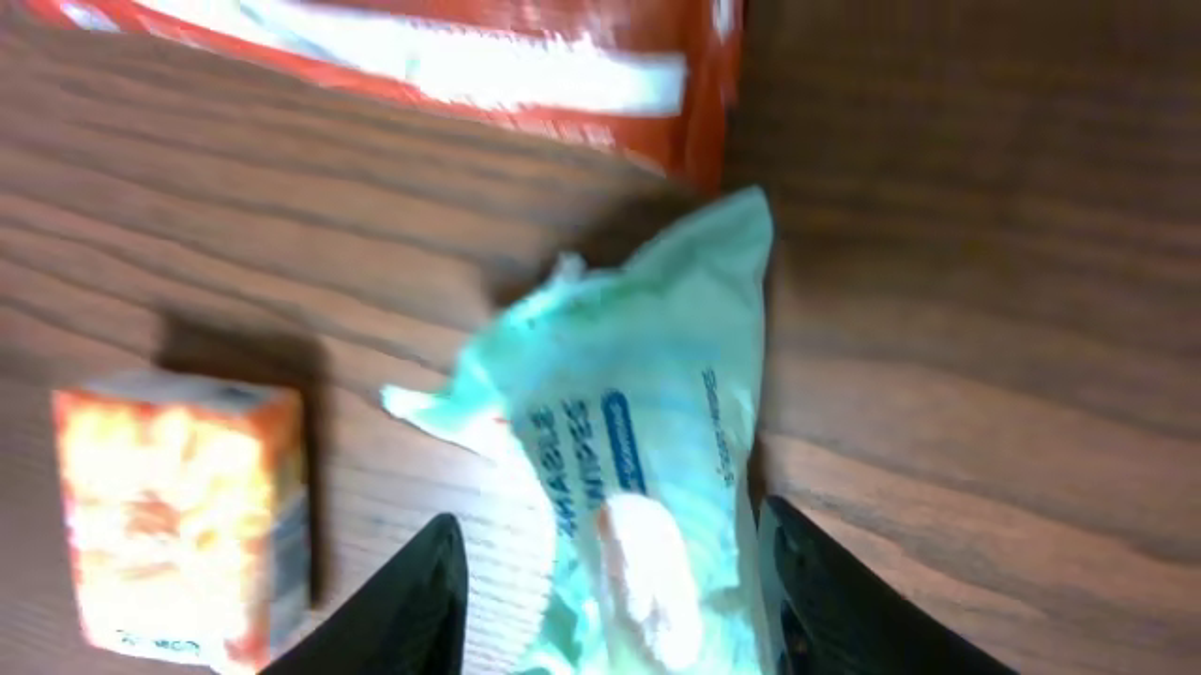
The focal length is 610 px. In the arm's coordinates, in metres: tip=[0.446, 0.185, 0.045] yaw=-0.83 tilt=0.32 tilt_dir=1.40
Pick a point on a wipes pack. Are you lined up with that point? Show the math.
Wipes pack: at (610, 372)
Spot straight below the gripper: (610, 515)
Error right in the image ≈ 0.000 m
Error up in the image ≈ 0.026 m
Image right, in the arm's axes = (cos(yaw), sin(yaw)) = (cos(-0.83), sin(-0.83)) = (0.675, -0.738)
Image up, in the arm's axes = (-sin(yaw), cos(yaw)) = (0.738, 0.675)
Move = error right * image right + error up * image up = 0.000 * (0.675, -0.738) + 0.026 * (0.738, 0.675) = (0.019, 0.018) m
Goal = tip + move = (0.446, 0.185) + (0.019, 0.018) = (0.465, 0.203) m
Length of the move = sqrt(0.019^2 + 0.018^2) = 0.026 m
Lined up (within 0.02 m)? 0.026 >= 0.02, so no
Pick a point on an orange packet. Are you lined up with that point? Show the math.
Orange packet: at (181, 447)
Spot straight below the gripper: (610, 515)
Error right in the image ≈ -0.100 m
Error up in the image ≈ 0.002 m
Image right, in the arm's axes = (cos(yaw), sin(yaw)) = (cos(-0.83), sin(-0.83)) = (0.675, -0.738)
Image up, in the arm's axes = (-sin(yaw), cos(yaw)) = (0.738, 0.675)
Move = error right * image right + error up * image up = -0.100 * (0.675, -0.738) + 0.002 * (0.738, 0.675) = (-0.066, 0.075) m
Goal = tip + move = (0.446, 0.185) + (-0.066, 0.075) = (0.380, 0.260) m
Length of the move = sqrt((-0.066)^2 + 0.075^2) = 0.100 m
Lined up (within 0.02 m)? 0.100 >= 0.02, so no
